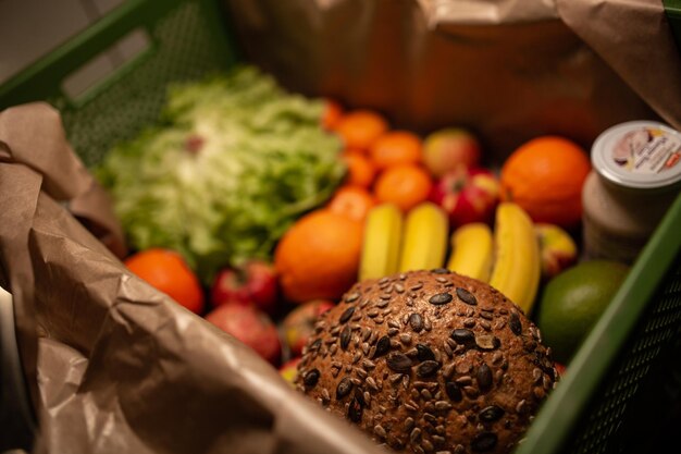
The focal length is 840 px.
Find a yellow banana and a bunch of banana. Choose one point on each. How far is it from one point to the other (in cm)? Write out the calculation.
Yellow banana: pixel (516, 256), depth ~ 67.5 cm
Bunch of banana: pixel (468, 247), depth ~ 69.8 cm
Offset in the image plane ~ 3.5 cm
Depth offset = 69.8 - 67.5 = 2.3 cm
Distance = sqrt(offset in the image plane**2 + depth offset**2) = sqrt(3.5**2 + 2.3**2) = 4.2 cm
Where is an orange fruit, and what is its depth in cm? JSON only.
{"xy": [547, 180], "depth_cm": 71.8}
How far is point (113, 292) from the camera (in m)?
0.536
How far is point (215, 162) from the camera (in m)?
0.813
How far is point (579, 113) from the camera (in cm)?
73.1
